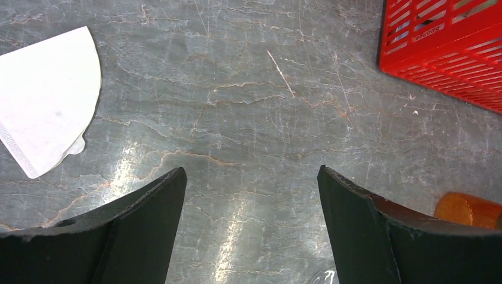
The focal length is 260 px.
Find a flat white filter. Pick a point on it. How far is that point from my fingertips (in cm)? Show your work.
Where the fingertips would meet: at (252, 174), depth ≈ 14.9 cm
Flat white filter: at (47, 100), depth ≈ 24.8 cm
Forward = object depth − fingertip depth = 24.8 − 14.9 = 9.9 cm
Right of the fingertips ≈ -20.1 cm
Down from the fingertips ≈ -5.9 cm
Total distance = √(forward² + right² + down²) = √(9.9² + (-20.1)² + (-5.9)²) = 23.2 cm
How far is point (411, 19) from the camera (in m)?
0.32
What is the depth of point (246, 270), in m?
0.30
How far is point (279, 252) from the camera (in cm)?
31.4
